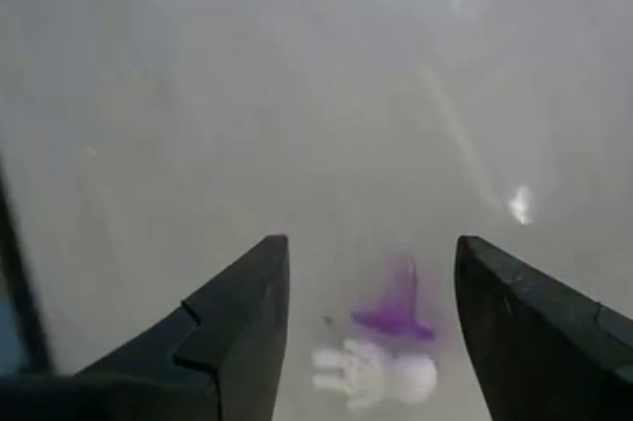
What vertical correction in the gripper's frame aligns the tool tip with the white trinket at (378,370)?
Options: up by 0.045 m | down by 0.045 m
down by 0.045 m

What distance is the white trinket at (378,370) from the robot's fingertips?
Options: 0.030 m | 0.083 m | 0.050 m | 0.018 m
0.050 m

